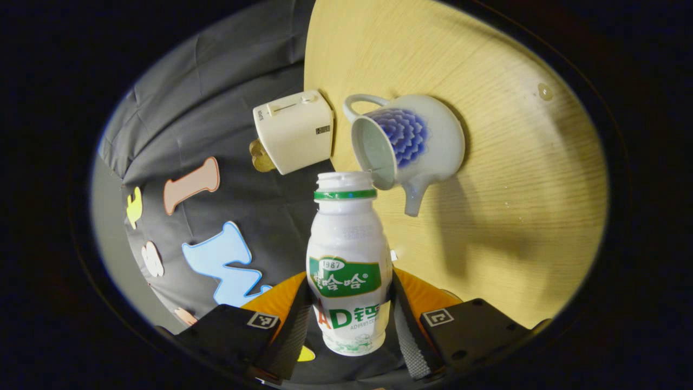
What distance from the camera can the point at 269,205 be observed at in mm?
525

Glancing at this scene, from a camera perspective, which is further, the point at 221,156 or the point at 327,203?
the point at 221,156

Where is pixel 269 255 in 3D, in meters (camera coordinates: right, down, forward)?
(-0.249, 0.213, 0.494)

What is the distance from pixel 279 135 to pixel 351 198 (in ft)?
1.010

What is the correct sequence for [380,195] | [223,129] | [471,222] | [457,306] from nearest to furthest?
[457,306]
[471,222]
[380,195]
[223,129]

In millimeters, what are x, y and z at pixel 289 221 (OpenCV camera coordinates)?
(-183, 87, 530)

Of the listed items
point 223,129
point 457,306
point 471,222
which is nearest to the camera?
point 457,306

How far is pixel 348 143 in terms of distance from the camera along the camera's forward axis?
36.6 cm

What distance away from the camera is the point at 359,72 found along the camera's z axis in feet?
0.645

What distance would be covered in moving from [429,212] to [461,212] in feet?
0.197

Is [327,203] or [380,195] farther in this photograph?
[380,195]

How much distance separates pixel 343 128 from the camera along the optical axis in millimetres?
355

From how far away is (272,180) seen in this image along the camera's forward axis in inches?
21.25

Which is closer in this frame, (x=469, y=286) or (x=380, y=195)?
(x=469, y=286)

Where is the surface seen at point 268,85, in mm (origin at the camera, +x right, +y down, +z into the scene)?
(-266, -435, 428)

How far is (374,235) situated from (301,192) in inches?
19.13

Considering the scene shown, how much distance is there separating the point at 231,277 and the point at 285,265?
0.710 ft

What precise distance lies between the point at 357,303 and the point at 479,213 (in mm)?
145

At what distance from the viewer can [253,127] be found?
18.53 inches

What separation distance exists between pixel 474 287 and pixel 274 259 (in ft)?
1.766

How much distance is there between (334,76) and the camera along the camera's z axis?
0.265m

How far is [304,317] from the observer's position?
8.4 cm

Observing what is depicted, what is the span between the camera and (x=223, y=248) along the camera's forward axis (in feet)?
1.501
